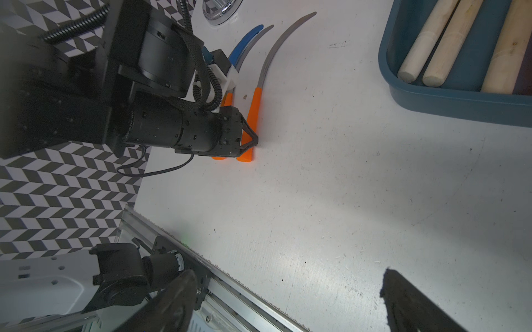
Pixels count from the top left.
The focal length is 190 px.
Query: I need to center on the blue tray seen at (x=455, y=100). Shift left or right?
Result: Right
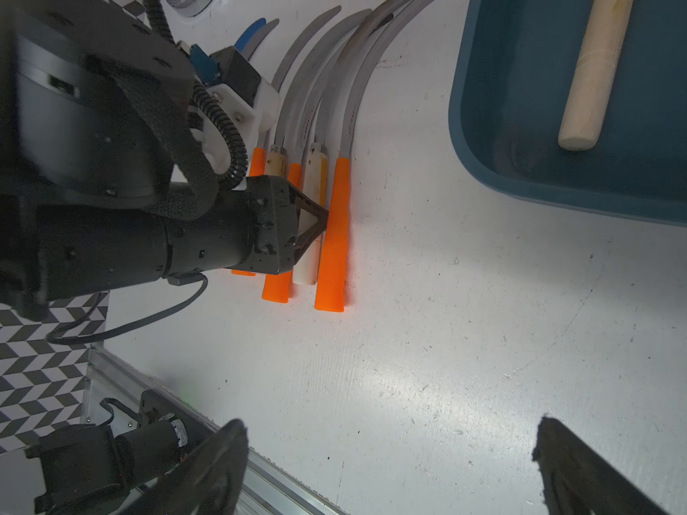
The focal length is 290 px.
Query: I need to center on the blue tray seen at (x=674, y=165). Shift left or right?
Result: Right
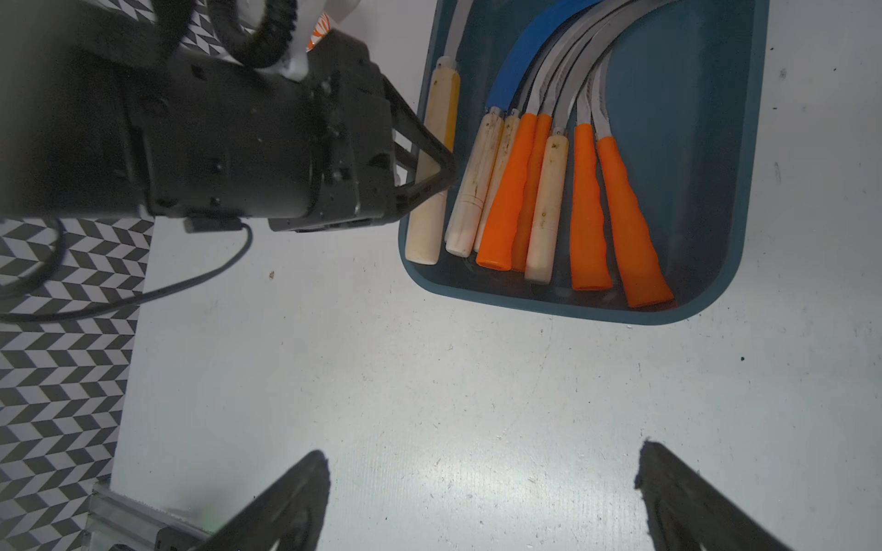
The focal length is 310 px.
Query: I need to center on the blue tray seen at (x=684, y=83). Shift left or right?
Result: Right
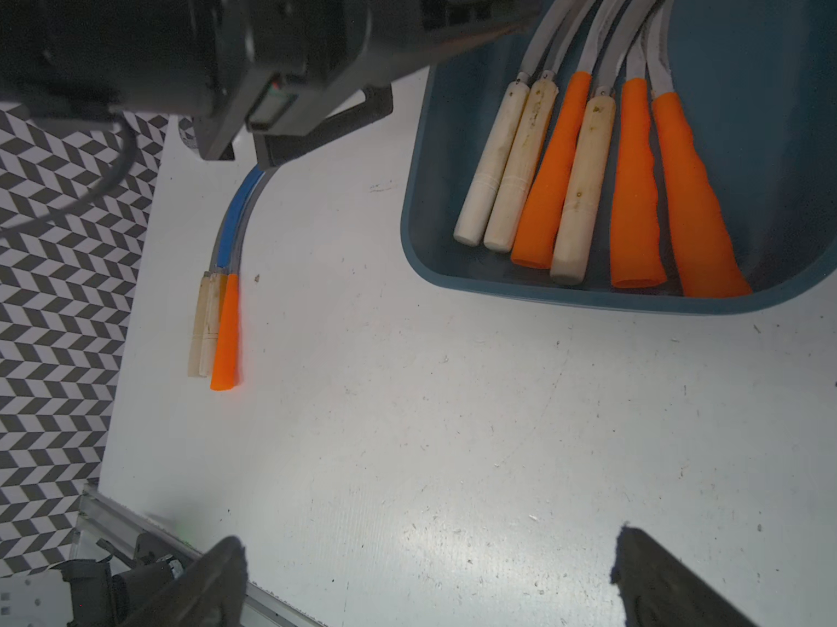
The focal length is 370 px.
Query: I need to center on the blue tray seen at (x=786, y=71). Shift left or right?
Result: Right
